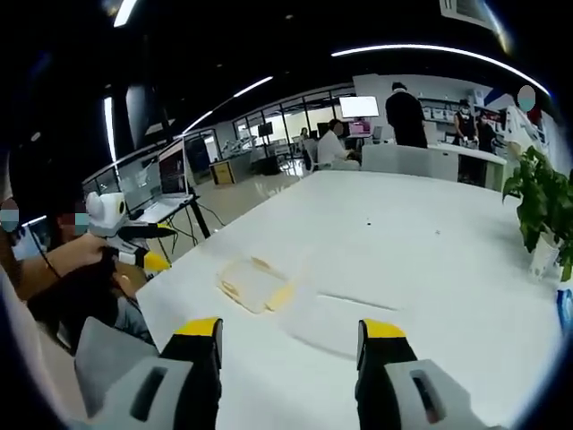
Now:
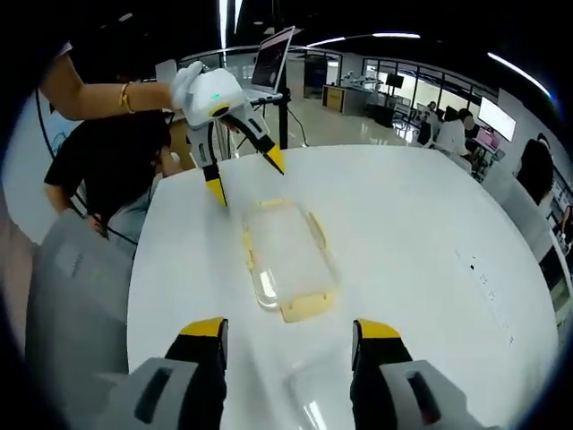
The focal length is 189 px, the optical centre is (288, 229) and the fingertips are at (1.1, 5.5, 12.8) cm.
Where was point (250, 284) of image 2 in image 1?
[240, 307]
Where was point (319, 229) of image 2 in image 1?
[262, 263]
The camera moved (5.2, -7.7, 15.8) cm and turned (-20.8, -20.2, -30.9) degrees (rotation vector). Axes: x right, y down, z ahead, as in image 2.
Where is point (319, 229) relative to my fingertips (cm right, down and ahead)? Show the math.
In image 1: (262, 263)
Lens distortion: small
Corrected for the turn = (262, 263) rotated by (20.8, 20.2, 30.9) degrees = (332, 196)
Disparity in y = 196 - 229 = -33 px
Pixels from centre = 196 - 229 = -33 px
Depth = (focal length · move down - pixels from centre · move ahead) / disparity = (189 · (-7.7) - (-33) · 15.8) / (-33) = (-1455.3 - (-521.4)) / (-33) = -933.9 / (-33) = 28.3 cm
Right of the camera = (x - centre x) · depth / focal length = (319 - 288) · 28.3 / 189 = 4.6 cm
Down from the camera = (y - centre y) · depth / focal length = (229 - 229) · 28.3 / 189 = 0.0 cm
From the fingertips = (right, down, depth) - fingertips = (4.6, 0.0, 28.3) - (1.1, 5.5, 12.8) = (3.5, -5.5, 15.5) cm
Between the fingers? no
